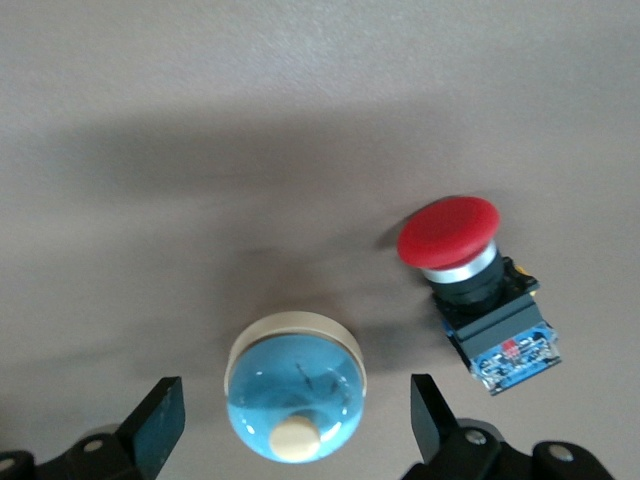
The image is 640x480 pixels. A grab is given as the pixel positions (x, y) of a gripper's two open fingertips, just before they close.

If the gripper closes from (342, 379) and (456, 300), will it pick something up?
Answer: No

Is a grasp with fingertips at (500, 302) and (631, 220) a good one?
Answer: No

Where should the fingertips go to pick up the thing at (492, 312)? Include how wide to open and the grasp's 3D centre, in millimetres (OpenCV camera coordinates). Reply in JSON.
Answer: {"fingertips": [[407, 319], [537, 247]], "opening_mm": 62, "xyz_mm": [63, 18, 164]}

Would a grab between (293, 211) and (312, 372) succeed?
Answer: No

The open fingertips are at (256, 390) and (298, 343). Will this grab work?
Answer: No

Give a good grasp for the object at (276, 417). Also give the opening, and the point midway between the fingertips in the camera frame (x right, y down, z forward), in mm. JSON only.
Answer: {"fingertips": [[208, 374], [383, 354]], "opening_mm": 78, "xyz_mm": [-11, 54, 171]}

